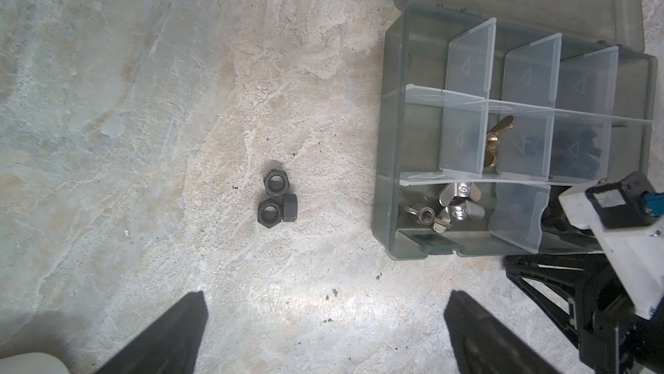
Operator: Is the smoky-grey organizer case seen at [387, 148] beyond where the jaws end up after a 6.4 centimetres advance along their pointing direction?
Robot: yes
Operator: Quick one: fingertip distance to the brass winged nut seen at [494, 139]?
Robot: 27.2 centimetres
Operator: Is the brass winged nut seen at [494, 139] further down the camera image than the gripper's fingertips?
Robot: no
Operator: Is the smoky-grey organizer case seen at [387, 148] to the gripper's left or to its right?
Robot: right
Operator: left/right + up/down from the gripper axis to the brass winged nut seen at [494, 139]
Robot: right 18.4 centimetres, down 2.8 centimetres
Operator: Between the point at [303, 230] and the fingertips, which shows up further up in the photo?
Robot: the point at [303, 230]
